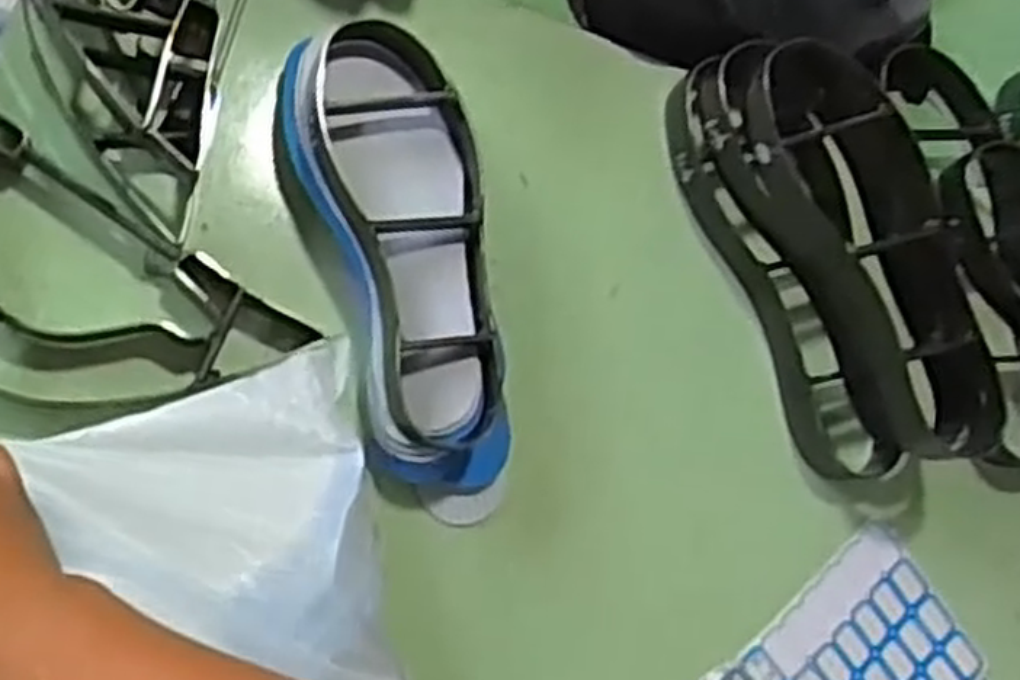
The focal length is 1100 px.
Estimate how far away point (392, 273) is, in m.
0.597
